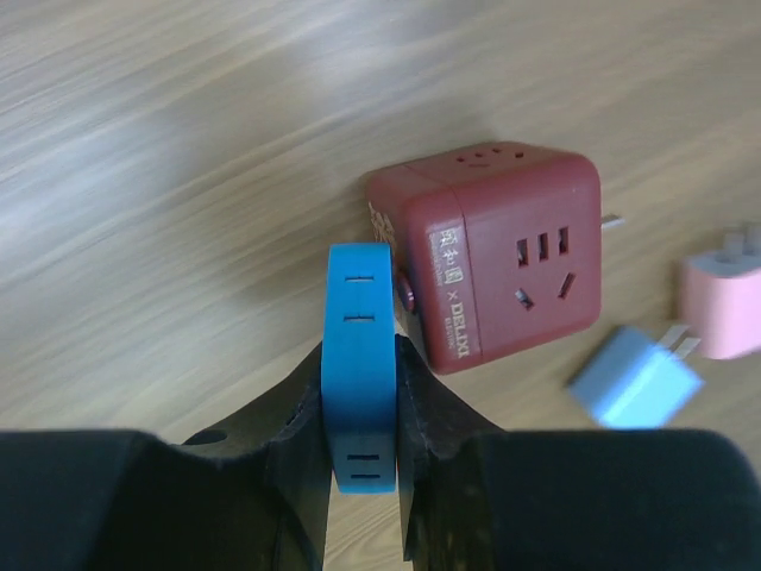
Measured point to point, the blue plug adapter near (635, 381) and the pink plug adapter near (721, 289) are 0.054 m apart.
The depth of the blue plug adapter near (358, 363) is 0.107 m.
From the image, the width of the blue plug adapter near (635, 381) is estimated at 0.048 m.
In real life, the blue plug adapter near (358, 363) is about 0.066 m long.
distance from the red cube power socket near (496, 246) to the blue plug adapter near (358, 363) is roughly 0.054 m
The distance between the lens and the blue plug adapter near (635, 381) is 0.210 m.
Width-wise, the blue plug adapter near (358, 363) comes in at 0.017 m.
